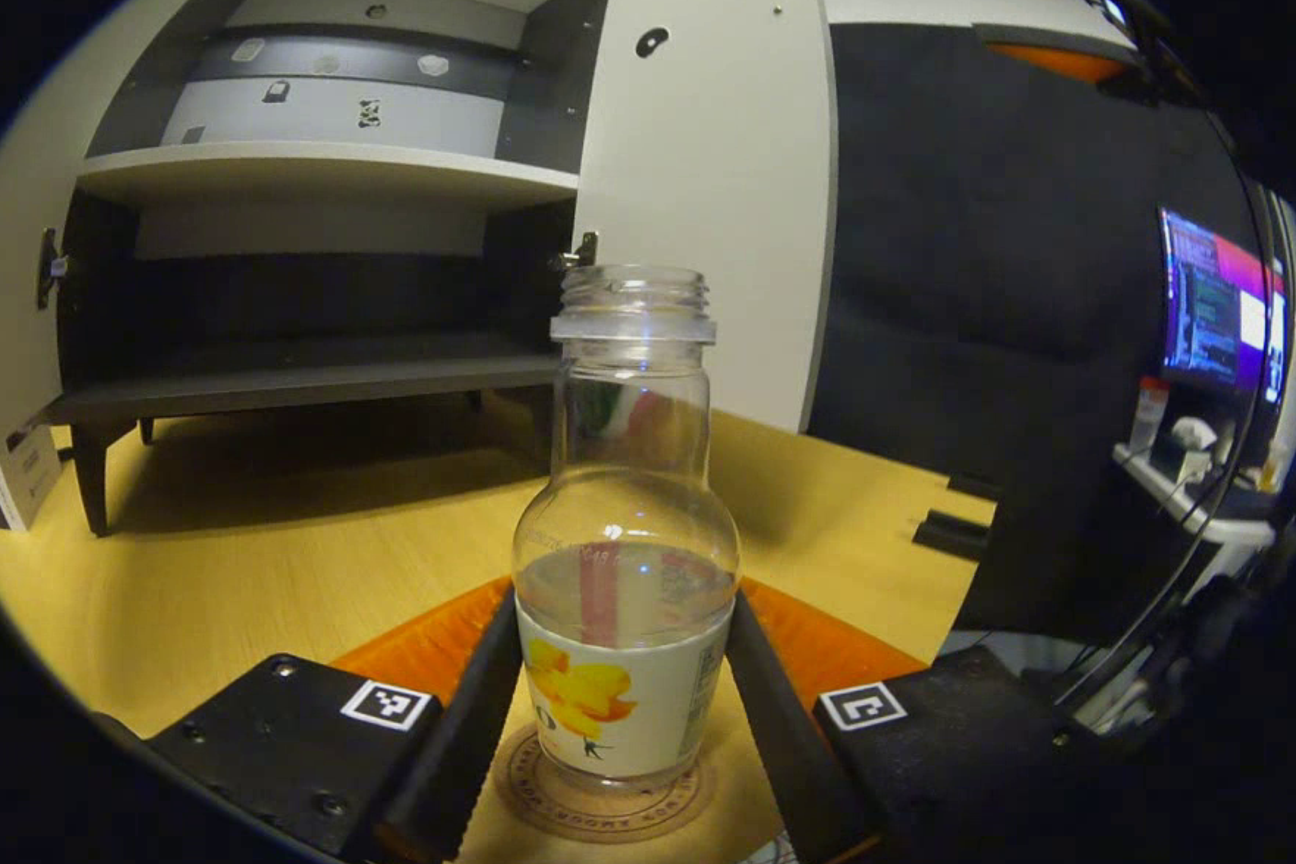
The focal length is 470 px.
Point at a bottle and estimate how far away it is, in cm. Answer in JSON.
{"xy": [625, 544], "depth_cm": 9.8}
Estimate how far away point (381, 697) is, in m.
0.063
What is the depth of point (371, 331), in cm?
51.2
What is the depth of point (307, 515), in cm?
33.2
